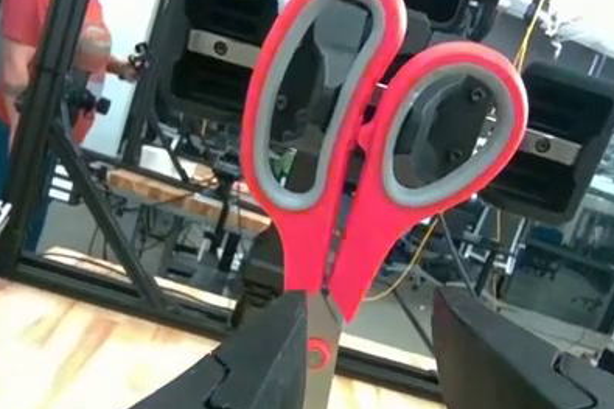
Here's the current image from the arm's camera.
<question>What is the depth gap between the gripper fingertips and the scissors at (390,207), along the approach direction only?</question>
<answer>About 0.031 m, forward only.</answer>
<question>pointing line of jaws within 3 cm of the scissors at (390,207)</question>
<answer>Yep.</answer>
